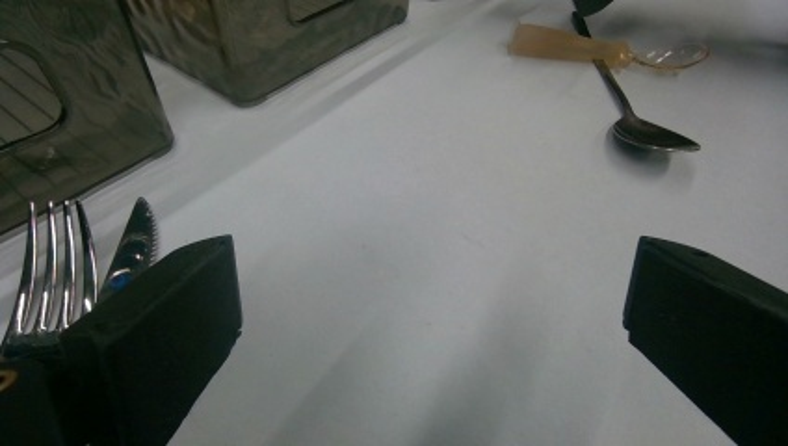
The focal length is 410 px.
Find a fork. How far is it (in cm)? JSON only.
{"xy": [47, 309], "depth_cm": 13.1}
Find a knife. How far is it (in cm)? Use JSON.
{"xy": [134, 253], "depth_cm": 14.6}
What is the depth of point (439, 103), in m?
0.225
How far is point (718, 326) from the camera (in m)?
0.066
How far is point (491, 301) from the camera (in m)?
0.149
